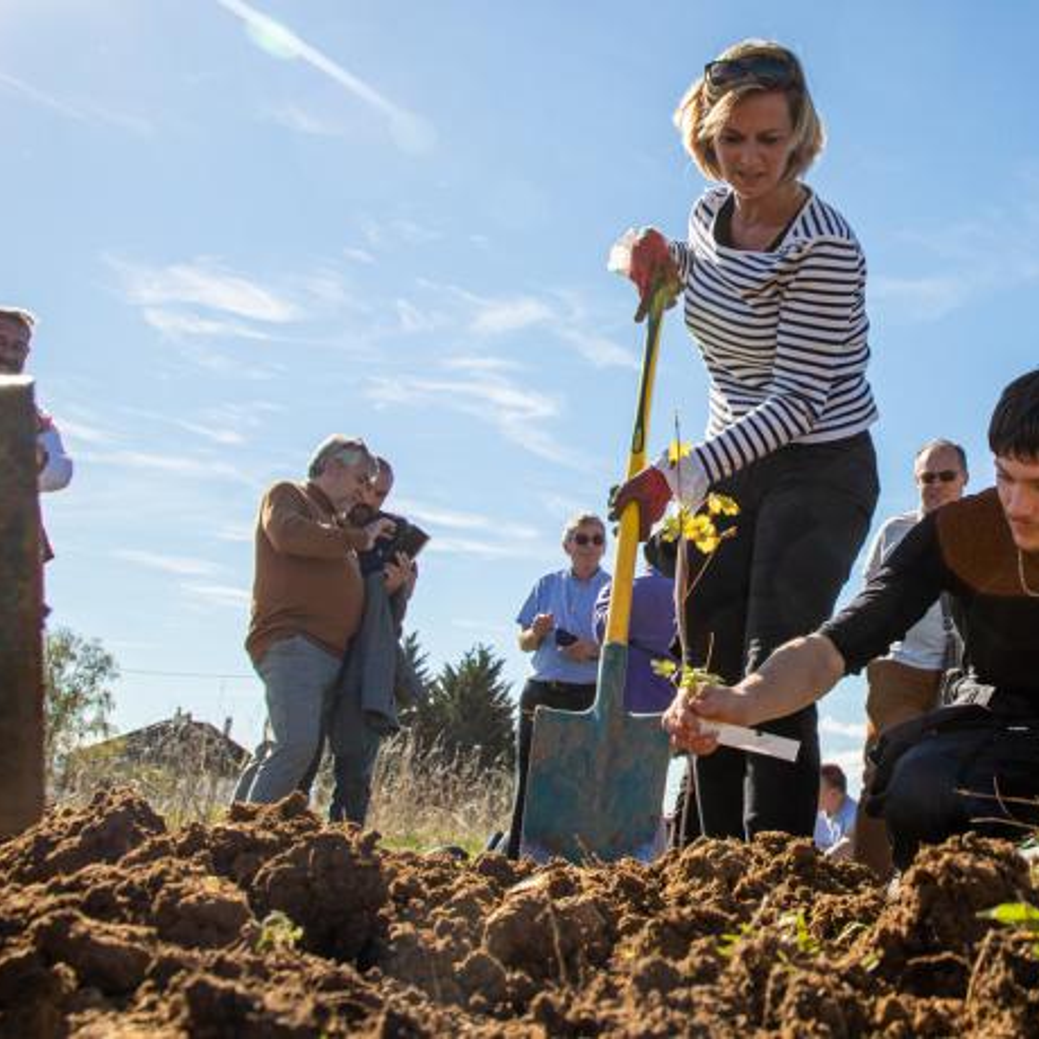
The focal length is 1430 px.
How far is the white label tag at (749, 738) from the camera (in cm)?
316.6
